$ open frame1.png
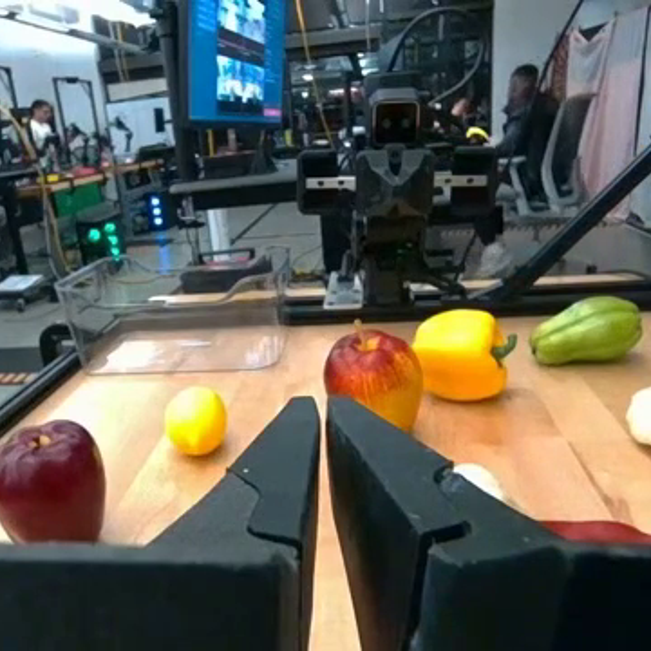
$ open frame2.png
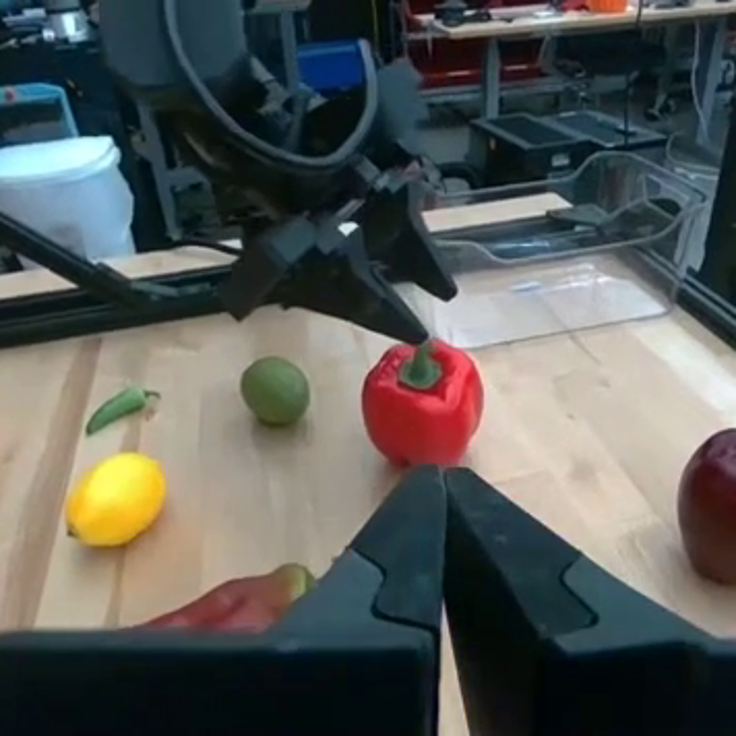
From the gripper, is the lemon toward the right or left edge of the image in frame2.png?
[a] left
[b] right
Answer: a
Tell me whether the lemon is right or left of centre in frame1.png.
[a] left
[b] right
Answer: a
